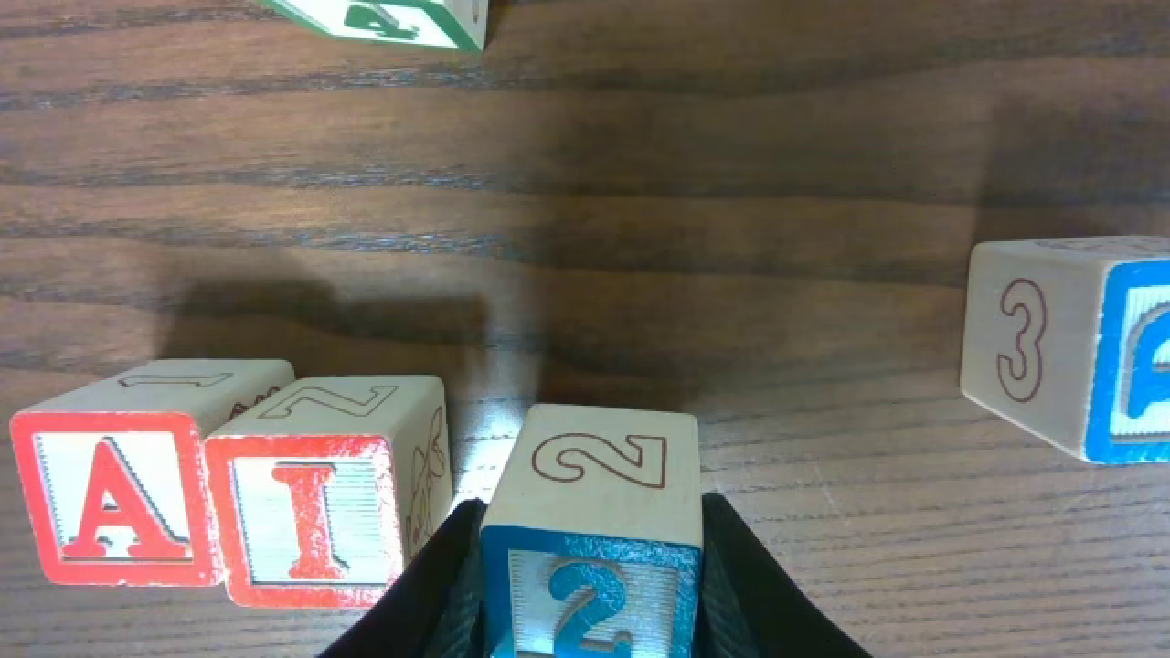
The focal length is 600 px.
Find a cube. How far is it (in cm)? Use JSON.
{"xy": [326, 463], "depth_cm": 9.0}
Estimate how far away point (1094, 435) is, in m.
0.084
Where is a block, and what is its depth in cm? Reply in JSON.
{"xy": [591, 536], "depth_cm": 7.5}
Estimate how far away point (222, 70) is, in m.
0.108
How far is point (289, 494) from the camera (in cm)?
9.1
